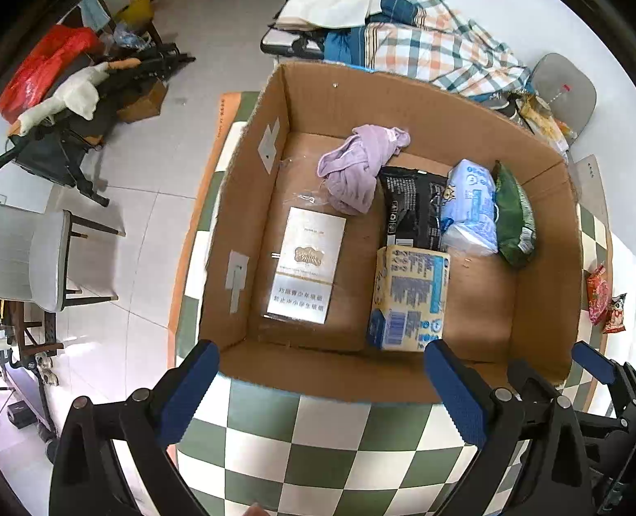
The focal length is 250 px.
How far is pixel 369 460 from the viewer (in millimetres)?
238

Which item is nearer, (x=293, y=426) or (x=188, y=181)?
(x=293, y=426)

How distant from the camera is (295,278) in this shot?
0.784ft

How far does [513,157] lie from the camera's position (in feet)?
0.712

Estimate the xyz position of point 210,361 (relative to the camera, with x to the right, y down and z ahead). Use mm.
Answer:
(-47, 45, 95)

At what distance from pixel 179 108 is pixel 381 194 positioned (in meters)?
1.460

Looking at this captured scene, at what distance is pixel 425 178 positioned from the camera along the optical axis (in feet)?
0.808

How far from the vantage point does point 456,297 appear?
0.837 feet

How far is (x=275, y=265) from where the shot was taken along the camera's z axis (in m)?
0.258

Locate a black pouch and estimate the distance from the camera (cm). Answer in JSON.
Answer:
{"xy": [413, 206], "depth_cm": 24.7}

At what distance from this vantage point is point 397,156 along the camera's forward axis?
0.278 m

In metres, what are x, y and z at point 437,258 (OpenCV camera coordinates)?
(0.110, -0.001, 0.214)

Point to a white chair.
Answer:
(48, 260)

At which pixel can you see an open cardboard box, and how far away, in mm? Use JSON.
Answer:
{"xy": [253, 202], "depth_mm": 215}

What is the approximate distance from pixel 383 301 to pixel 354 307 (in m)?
0.043

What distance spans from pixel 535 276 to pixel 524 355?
0.099 m

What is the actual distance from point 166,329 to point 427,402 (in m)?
1.160

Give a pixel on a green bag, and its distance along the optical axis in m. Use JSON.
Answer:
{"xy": [515, 219], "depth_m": 0.219}

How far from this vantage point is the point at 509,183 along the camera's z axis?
0.222 meters

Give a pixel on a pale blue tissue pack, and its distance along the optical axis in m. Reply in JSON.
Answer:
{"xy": [470, 202], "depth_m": 0.233}

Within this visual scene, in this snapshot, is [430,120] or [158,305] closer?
[430,120]

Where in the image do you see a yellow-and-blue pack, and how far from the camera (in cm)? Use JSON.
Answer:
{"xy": [410, 296], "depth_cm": 20.8}
